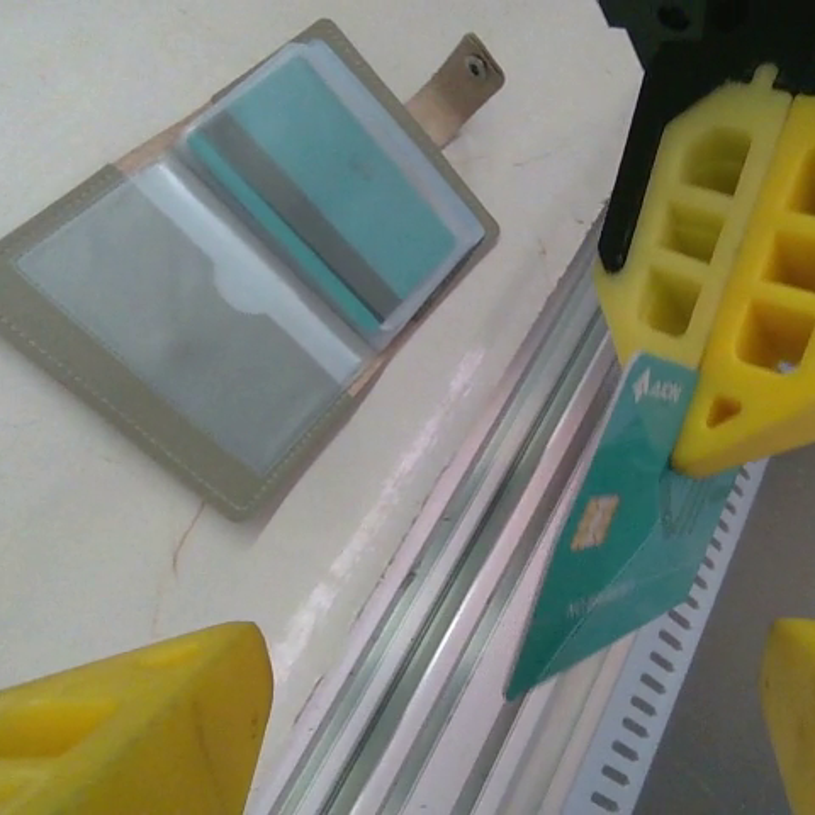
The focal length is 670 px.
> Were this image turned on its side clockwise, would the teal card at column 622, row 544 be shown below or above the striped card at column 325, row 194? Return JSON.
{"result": "below"}
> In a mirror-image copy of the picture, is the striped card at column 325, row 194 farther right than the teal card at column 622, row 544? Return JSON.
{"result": "yes"}
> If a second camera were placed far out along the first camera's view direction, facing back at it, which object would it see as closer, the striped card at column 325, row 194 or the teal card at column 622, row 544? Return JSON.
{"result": "the striped card"}
